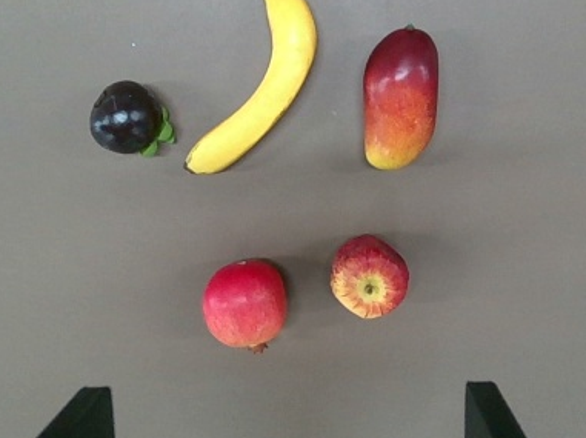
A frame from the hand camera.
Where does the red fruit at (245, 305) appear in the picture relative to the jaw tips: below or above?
Above
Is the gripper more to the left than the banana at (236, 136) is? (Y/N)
N
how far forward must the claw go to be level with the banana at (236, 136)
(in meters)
Approx. 0.355 m
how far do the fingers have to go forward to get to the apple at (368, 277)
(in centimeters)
Approx. 34.9 cm
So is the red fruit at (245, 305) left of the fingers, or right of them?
Left
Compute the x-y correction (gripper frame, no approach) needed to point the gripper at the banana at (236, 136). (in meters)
Left 0.072 m, up 0.063 m
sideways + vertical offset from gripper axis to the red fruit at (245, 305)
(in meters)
Left 0.065 m, down 0.085 m
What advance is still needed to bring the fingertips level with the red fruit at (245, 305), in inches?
Approx. 13.8 in
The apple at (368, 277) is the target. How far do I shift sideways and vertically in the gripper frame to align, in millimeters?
Right 42 mm, down 59 mm
